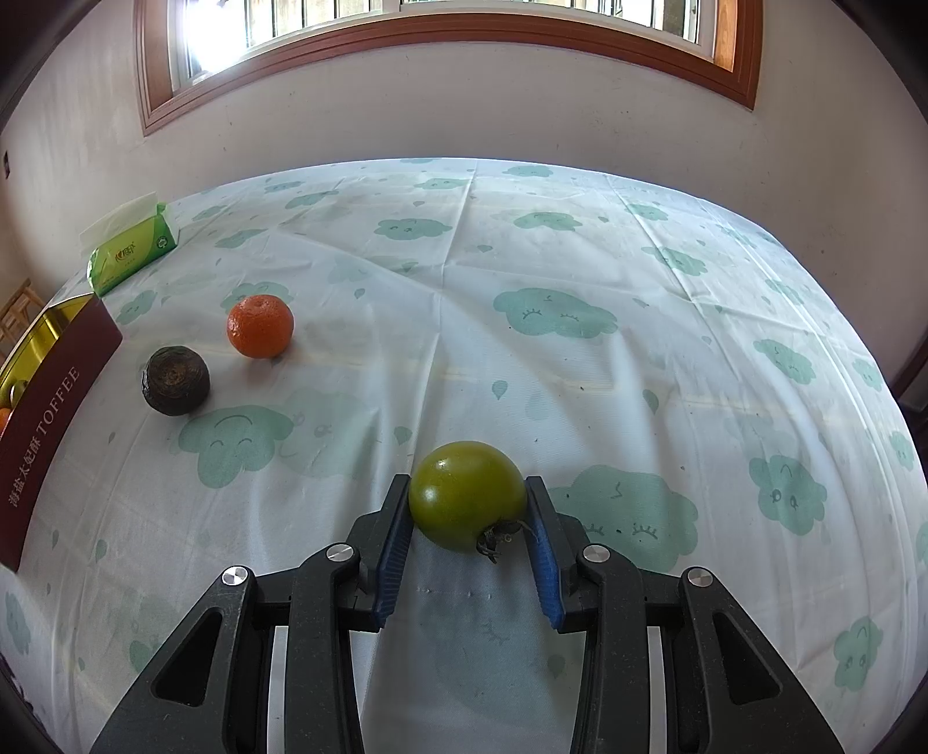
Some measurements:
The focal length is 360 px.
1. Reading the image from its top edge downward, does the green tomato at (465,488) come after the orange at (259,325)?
Yes
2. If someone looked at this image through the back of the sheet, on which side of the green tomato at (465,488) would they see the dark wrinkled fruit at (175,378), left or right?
Right
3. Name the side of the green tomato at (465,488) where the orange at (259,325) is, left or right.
Left
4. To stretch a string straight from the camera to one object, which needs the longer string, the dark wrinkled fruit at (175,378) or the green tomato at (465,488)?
The dark wrinkled fruit
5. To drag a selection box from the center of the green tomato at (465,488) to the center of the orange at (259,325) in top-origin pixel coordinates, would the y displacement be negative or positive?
Negative
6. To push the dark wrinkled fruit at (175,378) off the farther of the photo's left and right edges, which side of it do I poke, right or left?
Left
